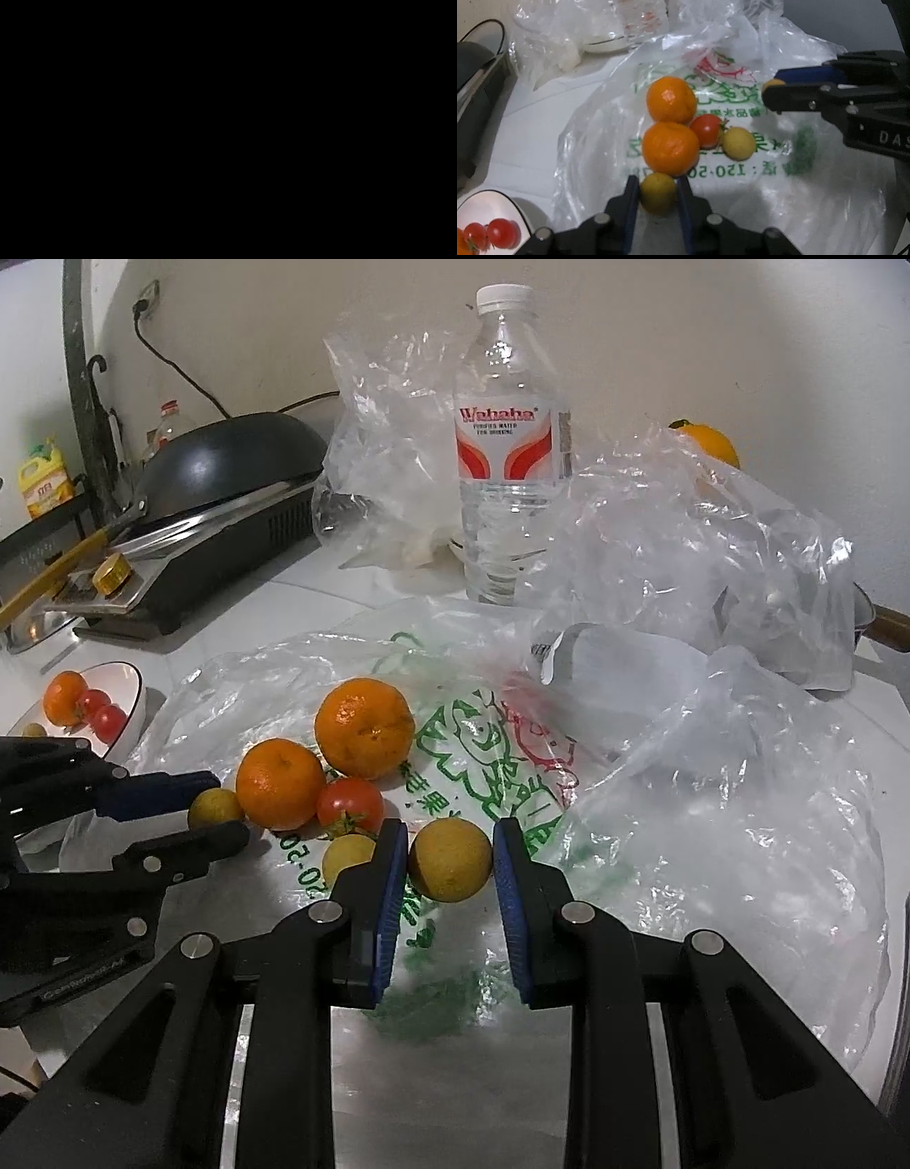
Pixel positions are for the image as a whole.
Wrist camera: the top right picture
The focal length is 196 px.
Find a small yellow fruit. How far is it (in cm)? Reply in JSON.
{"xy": [658, 194], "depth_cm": 11.0}
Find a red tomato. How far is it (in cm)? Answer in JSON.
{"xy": [707, 127], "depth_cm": 14.2}
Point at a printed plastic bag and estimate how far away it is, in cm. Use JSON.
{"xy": [737, 189], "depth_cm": 12.7}
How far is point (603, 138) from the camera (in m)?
0.153
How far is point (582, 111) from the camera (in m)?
0.137
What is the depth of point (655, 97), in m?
0.152
